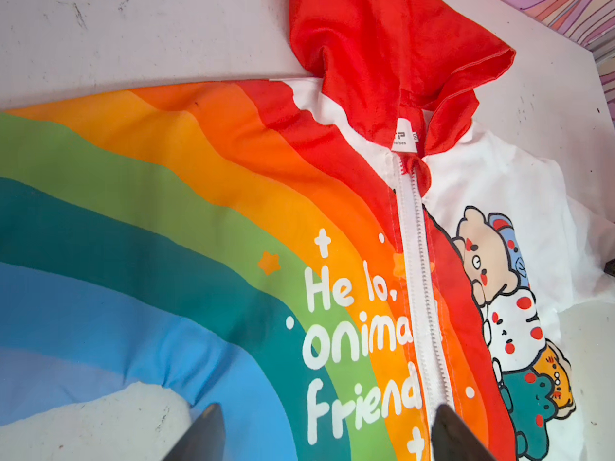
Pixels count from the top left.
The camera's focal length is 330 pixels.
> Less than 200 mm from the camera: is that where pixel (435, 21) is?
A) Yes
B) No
B
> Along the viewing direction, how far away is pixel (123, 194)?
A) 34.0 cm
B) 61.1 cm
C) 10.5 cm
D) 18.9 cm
D
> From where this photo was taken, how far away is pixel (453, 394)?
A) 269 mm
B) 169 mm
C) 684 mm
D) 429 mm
A
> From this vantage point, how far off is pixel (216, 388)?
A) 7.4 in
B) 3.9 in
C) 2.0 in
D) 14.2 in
A
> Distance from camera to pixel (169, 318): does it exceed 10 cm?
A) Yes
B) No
A
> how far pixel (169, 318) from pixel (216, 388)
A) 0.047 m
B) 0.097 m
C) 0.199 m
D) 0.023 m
A
